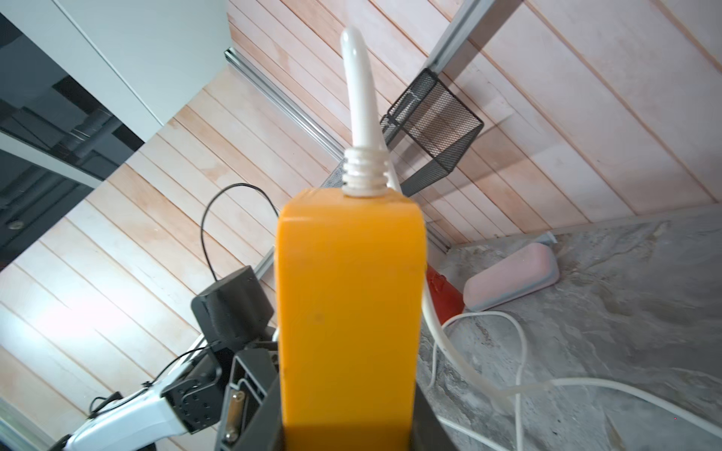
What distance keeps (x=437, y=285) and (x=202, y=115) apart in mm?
842

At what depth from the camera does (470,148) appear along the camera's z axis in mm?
524

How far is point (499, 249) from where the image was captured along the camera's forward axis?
589mm

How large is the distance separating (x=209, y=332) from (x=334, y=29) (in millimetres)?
554

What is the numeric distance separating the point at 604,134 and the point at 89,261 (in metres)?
1.14

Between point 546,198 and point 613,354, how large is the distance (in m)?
0.28

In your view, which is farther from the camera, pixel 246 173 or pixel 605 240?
pixel 246 173

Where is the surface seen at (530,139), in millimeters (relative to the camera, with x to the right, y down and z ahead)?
(314, -132, 428)

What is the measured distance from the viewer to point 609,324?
317 millimetres

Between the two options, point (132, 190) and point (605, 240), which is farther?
point (132, 190)

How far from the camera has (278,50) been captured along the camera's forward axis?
688 millimetres

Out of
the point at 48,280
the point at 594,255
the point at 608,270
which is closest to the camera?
the point at 608,270

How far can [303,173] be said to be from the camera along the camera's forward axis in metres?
0.84

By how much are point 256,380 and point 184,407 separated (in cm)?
13.1

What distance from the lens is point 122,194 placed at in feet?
2.40

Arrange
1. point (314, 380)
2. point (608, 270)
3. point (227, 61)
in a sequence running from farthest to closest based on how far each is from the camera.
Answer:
point (227, 61) → point (608, 270) → point (314, 380)

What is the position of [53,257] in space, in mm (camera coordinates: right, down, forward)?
(-789, 89, 676)

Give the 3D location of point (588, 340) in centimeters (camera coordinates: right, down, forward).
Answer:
(31.2, 14.2, 32.4)

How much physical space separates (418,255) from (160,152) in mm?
944

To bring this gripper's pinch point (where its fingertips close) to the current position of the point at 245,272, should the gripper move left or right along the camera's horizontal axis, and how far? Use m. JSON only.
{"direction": "left", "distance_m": 0.101}

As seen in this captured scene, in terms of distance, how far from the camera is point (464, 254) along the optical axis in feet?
2.34

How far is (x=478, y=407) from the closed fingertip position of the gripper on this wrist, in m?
0.42

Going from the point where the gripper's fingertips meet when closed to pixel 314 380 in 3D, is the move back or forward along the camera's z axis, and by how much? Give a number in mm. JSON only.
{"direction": "back", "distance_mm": 33}

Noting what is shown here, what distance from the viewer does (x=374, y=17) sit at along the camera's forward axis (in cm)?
44.4

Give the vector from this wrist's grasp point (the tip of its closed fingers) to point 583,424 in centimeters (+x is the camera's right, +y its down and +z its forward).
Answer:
(26.1, 15.7, 18.3)

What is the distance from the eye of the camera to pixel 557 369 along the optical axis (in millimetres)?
332

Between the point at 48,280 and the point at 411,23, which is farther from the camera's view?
the point at 48,280
